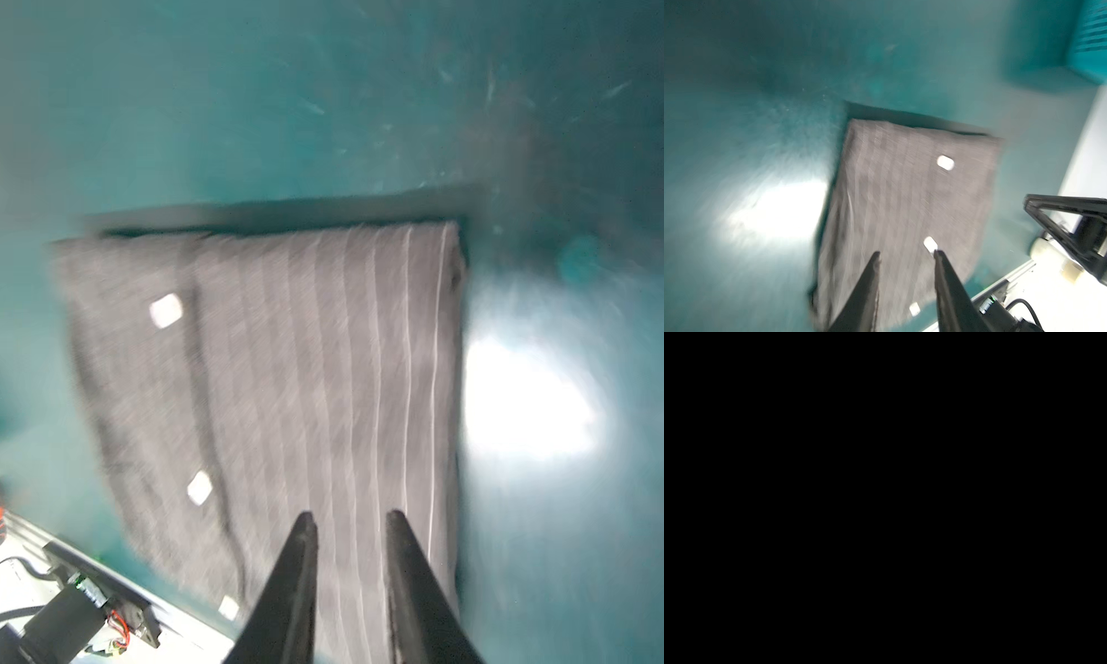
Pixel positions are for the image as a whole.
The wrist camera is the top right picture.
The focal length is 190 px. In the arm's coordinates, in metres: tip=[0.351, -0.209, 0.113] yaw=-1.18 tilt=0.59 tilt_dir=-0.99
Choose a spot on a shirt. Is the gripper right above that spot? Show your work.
Shirt: at (904, 204)
Spot straight below the gripper: (854, 195)
Offset right in the picture ≈ 0.046 m
Offset up in the picture ≈ -0.022 m
Picture right, in the arm's axes = (cos(yaw), sin(yaw)) = (cos(-1.18), sin(-1.18)) = (0.381, -0.925)
Picture up, in the arm's axes = (-sin(yaw), cos(yaw)) = (0.925, 0.381)
Move = offset right × picture right + offset up × picture up = 0.046 × (0.381, -0.925) + (-0.022) × (0.925, 0.381) = (-0.003, -0.051) m
Goal = tip + move = (0.351, -0.209) + (-0.003, -0.051) = (0.348, -0.260) m
Length of the move = √((-0.003)² + (-0.051)²) = 0.051 m
Lined up (within 0.02 m)? 0.051 ≥ 0.02, so no
